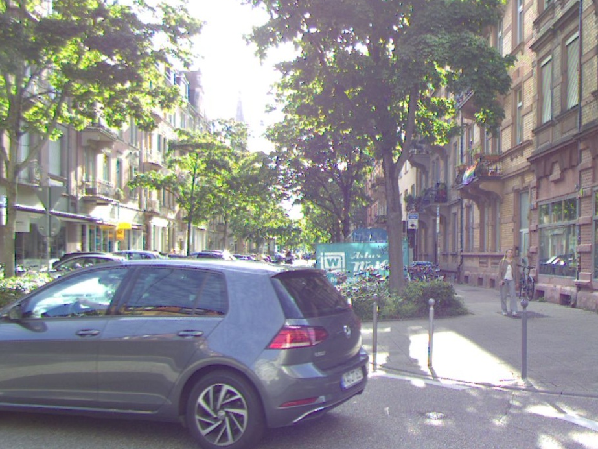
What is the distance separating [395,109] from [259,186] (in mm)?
27606

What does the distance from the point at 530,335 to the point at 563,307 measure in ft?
16.1

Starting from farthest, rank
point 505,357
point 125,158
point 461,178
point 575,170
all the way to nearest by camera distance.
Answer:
point 125,158, point 461,178, point 575,170, point 505,357

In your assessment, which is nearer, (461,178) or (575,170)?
(575,170)

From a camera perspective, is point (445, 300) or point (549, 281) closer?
point (445, 300)

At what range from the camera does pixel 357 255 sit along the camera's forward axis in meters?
23.6

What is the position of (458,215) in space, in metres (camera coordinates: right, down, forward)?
(7.90, -0.41, 30.73)

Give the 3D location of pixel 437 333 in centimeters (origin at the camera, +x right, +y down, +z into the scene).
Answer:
(256, 194, 1150)

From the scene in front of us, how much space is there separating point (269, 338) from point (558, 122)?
51.4 ft

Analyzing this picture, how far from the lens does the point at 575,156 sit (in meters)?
16.2

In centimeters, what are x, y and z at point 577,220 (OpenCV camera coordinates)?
(735, -10, 1602)

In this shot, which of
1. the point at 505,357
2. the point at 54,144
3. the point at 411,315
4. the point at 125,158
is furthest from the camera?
the point at 125,158

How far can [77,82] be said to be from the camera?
1647 centimetres

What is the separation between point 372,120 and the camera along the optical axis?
16.7 metres

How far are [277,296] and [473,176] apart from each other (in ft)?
70.0

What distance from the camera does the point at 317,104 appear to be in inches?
648

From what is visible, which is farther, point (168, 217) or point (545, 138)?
point (168, 217)

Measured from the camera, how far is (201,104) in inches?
2888

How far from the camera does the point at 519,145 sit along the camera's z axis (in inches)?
843

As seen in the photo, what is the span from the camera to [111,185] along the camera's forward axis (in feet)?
140

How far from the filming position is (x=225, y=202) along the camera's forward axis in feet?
167

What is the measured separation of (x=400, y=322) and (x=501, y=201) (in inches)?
465

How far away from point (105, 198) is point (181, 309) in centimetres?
3777
